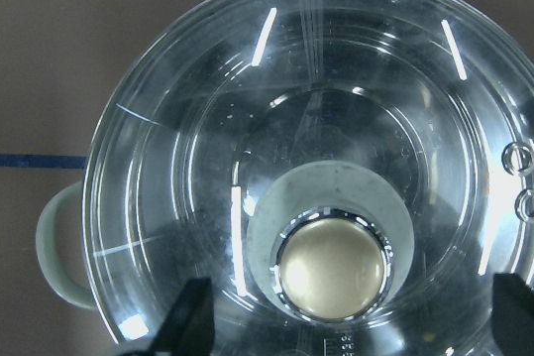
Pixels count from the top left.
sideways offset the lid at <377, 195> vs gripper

right by 0.5 in

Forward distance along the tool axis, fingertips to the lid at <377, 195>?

1.2 in

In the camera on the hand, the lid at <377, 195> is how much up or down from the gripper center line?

up by 1.0 in

